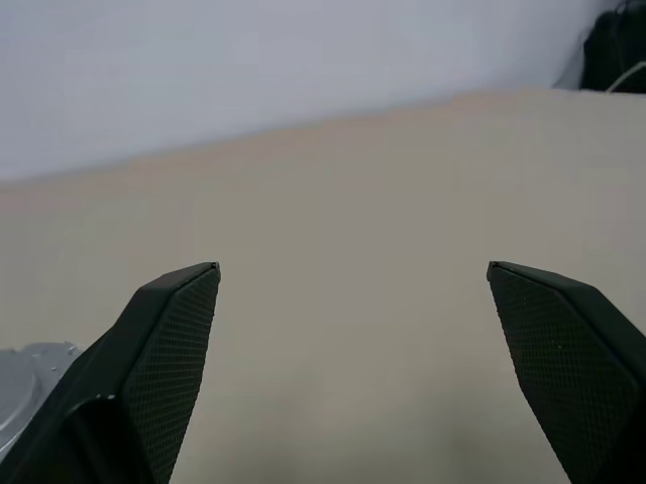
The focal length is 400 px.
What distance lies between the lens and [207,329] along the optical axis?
0.307 ft

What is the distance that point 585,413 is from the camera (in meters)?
0.066

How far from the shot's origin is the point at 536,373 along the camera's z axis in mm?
81

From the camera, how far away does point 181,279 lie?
8.2cm

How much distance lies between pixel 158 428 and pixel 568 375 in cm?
7.1

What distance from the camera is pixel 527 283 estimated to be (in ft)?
0.273

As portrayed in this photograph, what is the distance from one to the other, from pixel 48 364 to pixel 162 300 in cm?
14.8

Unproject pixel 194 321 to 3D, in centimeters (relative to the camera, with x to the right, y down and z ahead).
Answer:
(-2.7, 1.6, 8.4)

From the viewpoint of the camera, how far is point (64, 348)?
0.184 m

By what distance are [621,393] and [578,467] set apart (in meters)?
0.019

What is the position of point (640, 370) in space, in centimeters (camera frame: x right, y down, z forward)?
(4.6, 1.8, 5.6)

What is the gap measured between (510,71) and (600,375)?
3.247 ft

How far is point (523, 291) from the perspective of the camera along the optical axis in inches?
3.36

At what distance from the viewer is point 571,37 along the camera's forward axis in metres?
0.890

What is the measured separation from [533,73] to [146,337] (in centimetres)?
106.0

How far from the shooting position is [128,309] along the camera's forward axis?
0.229ft

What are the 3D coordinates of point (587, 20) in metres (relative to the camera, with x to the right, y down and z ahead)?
(0.604, -0.514, 0.885)
